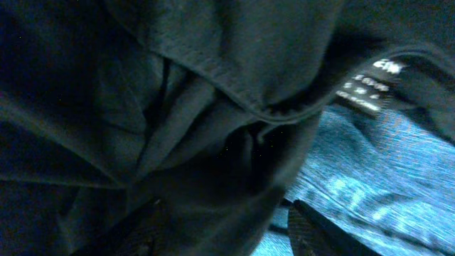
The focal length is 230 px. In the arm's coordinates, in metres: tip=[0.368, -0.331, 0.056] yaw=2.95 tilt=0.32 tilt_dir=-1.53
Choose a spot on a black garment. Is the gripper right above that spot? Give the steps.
Black garment: pixel (166, 94)
Spot straight below the gripper: (224, 212)
Error right in the picture ≈ -0.023 m
Error up in the picture ≈ 0.047 m
Picture right, in the arm's axes = (cos(yaw), sin(yaw)) = (cos(2.95), sin(2.95)) = (-0.982, 0.190)
Picture up, in the arm's axes = (-sin(yaw), cos(yaw)) = (-0.190, -0.982)
Move = error right × picture right + error up × picture up = -0.023 × (-0.982, 0.190) + 0.047 × (-0.190, -0.982) = (0.014, -0.051) m
New position = tip + move = (0.368, -0.331) + (0.014, -0.051) = (0.382, -0.382) m
Distance to move = √(0.014² + (-0.051)²) = 0.053 m
Lined up (within 0.02 m)? 0.053 ≥ 0.02, so no
